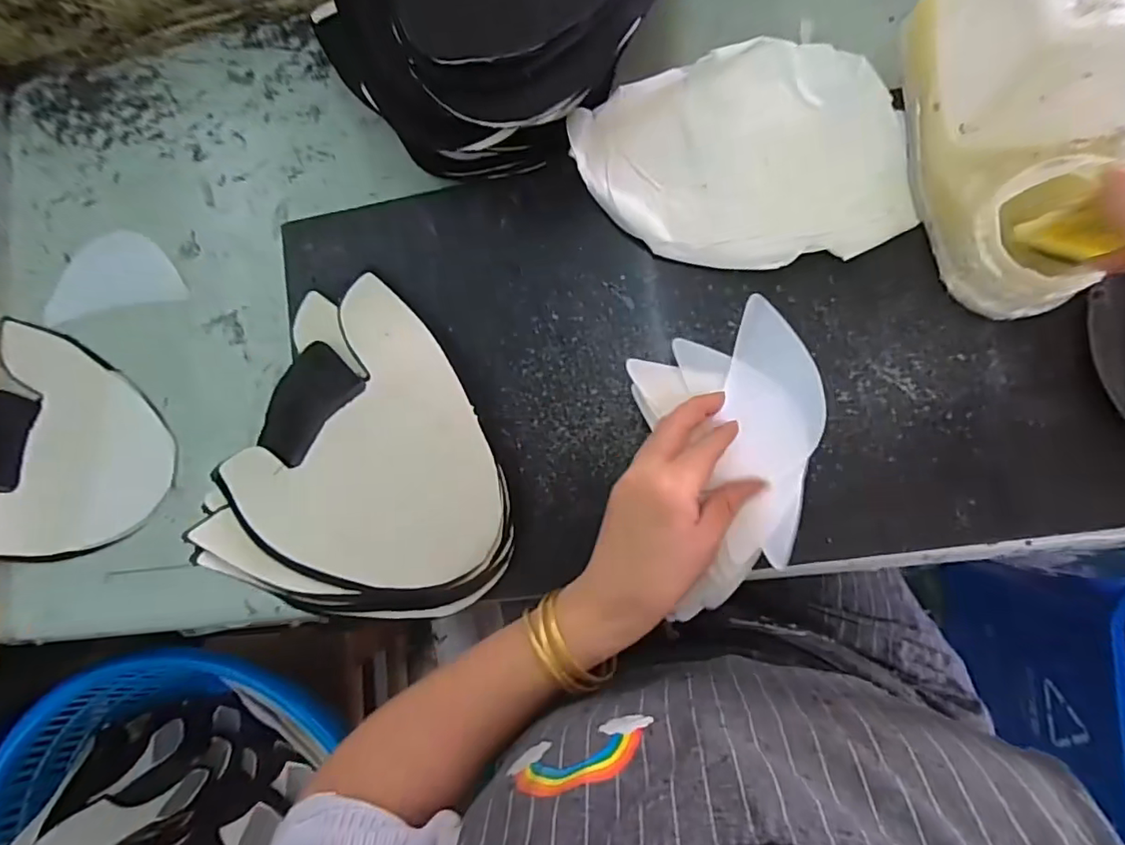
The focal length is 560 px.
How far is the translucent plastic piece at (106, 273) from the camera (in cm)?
48.7
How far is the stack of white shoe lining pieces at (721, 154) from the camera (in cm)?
37.1
